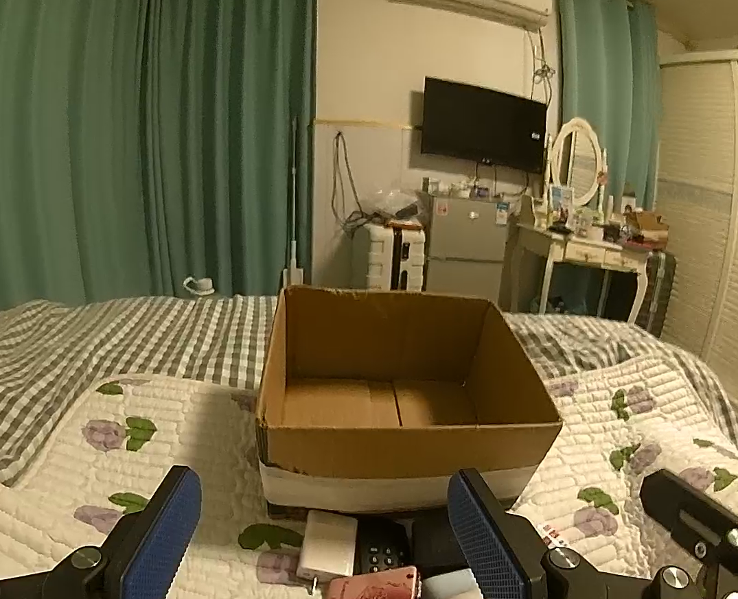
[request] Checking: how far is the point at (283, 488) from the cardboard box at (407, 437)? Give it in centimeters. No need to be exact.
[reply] 10 centimetres
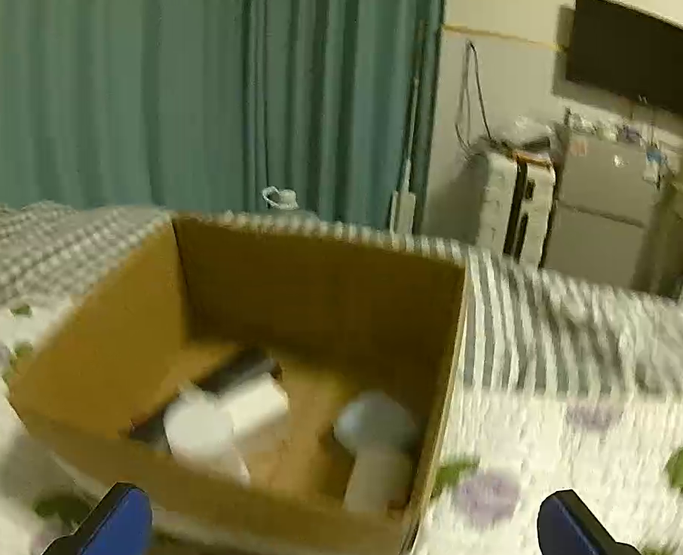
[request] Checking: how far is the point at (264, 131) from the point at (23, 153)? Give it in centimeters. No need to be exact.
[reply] 136 centimetres
